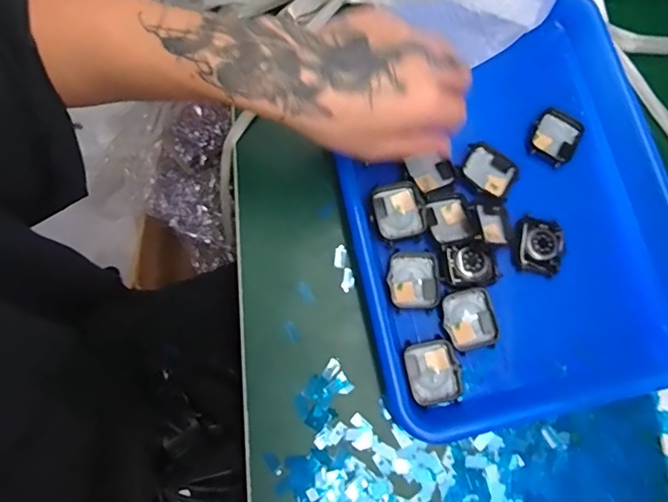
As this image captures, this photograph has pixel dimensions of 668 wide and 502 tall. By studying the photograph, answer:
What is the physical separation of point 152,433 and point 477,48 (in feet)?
1.42

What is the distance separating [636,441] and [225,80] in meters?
0.38

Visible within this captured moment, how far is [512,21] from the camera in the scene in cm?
40.0

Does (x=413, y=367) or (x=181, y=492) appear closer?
(x=413, y=367)

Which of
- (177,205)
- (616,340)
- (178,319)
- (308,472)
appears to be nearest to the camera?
(308,472)

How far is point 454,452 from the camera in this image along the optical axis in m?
0.35

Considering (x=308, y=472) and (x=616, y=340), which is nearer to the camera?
(x=308, y=472)

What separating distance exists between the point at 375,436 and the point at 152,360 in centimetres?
25.2

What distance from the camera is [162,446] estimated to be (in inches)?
16.96

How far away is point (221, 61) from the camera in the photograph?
0.909 feet

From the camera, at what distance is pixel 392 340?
1.180 feet

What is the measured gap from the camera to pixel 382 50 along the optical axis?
11.12 inches

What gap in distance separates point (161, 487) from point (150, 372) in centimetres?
11.3

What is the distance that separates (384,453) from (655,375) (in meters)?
0.20

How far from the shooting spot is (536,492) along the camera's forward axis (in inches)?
13.71

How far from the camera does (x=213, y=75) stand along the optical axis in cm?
28.2

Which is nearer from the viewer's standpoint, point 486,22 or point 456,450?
point 456,450

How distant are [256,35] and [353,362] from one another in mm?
226

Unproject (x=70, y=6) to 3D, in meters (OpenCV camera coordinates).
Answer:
(-0.159, -0.147, 0.296)

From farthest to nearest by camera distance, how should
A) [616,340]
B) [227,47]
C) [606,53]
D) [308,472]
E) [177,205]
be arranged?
[177,205] > [606,53] > [616,340] > [308,472] > [227,47]

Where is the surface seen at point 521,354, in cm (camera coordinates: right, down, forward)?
(14.4, 7.9, 37.8)

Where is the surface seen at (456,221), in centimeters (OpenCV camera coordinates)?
(9.5, -2.3, 38.3)

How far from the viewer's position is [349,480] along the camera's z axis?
342 mm
